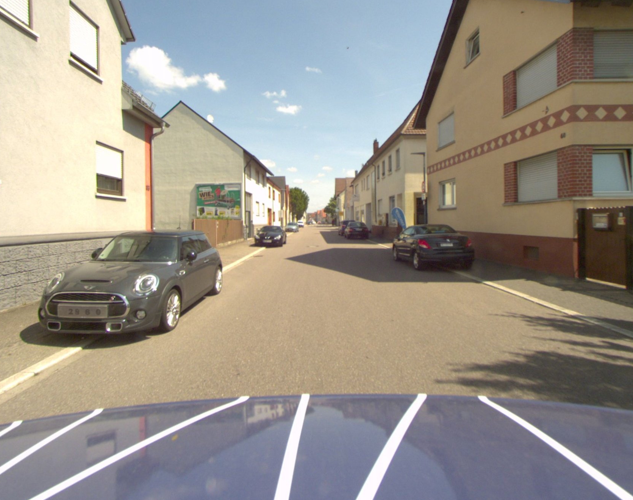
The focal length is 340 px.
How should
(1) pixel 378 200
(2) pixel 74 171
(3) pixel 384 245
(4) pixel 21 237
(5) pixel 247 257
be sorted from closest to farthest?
(4) pixel 21 237, (2) pixel 74 171, (5) pixel 247 257, (3) pixel 384 245, (1) pixel 378 200

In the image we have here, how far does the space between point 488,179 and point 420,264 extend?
429 cm

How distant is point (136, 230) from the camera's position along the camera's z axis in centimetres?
1018

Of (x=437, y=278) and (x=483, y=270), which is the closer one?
(x=437, y=278)

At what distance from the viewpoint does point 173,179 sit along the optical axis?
2712 cm

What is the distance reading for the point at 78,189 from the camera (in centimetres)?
755

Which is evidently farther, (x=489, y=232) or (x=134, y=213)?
(x=489, y=232)

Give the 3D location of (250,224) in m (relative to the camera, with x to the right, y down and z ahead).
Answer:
(-6.00, -2.36, 31.07)

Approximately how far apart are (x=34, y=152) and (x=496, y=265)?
12.9 metres

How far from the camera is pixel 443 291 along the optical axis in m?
8.18

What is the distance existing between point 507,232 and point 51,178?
1224cm

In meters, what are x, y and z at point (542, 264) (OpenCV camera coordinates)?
(6.06, 0.36, 9.53)

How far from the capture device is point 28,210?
624 centimetres

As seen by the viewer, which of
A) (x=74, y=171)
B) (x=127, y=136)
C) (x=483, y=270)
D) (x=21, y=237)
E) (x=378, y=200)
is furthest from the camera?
(x=378, y=200)

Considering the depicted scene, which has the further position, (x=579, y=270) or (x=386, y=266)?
(x=386, y=266)

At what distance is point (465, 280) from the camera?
977 centimetres

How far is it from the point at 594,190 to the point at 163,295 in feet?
33.0

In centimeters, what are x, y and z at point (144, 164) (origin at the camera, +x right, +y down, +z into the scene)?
(-547, -273, 1058)

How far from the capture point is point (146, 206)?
35.3ft

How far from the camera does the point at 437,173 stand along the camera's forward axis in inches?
646

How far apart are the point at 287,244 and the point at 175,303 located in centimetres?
1868

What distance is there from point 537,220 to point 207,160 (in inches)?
927

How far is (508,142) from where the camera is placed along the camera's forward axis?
421 inches
